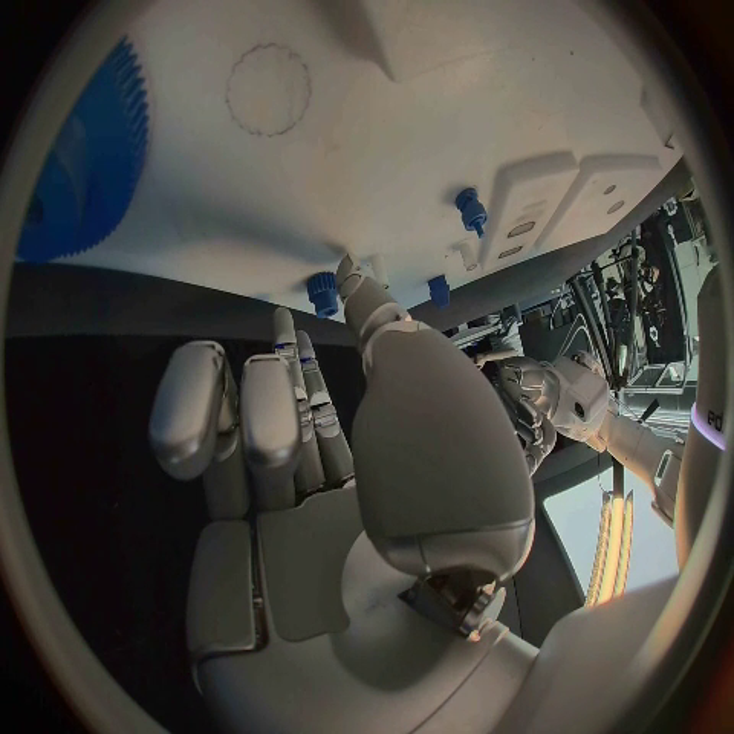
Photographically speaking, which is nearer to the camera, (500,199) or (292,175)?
(292,175)

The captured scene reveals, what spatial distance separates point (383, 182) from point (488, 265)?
16.3 cm

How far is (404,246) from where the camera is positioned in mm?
132

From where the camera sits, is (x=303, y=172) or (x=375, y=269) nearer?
(x=303, y=172)

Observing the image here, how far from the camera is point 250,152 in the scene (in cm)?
4.7

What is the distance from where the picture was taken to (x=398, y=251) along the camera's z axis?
13.6 cm

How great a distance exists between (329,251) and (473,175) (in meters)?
0.09

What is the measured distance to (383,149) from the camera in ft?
0.20

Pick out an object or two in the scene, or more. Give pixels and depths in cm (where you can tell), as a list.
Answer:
- blue gear (84, 153)
- small blue peg (323, 292): 13.3 cm

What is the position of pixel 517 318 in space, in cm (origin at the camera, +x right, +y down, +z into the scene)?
(98.8, -24.6, 107.0)

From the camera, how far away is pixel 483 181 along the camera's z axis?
0.08 m

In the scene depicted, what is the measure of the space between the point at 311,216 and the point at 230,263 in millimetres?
48

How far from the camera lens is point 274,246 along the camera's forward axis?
0.10m

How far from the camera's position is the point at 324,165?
0.205ft

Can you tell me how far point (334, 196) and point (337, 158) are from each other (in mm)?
17

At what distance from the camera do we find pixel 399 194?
3.41 inches

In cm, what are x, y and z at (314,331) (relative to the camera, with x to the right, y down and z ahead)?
(-6.4, -3.9, 27.3)

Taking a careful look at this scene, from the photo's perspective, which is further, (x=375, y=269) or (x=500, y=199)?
(x=375, y=269)
